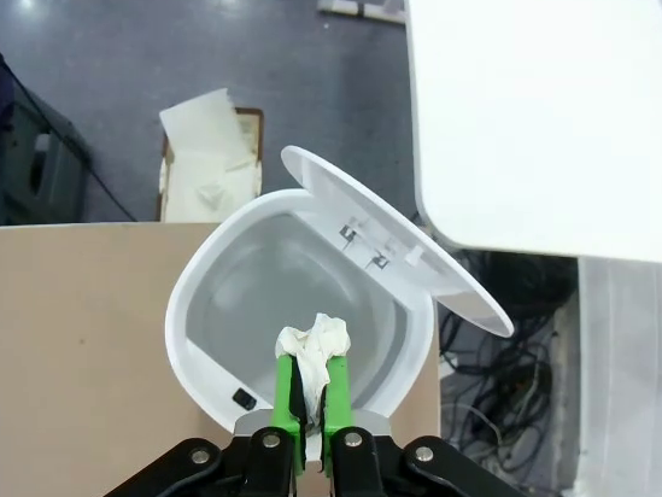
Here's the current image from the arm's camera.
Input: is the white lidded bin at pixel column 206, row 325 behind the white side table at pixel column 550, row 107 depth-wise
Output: No
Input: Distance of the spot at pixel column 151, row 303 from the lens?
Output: 32.8 cm
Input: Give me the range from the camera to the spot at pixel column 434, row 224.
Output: 39.7 cm
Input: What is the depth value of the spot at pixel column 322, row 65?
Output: 133.2 cm
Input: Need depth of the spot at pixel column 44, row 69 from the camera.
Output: 112.9 cm
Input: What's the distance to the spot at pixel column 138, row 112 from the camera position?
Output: 118.4 cm
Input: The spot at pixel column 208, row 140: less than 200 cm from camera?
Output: Yes
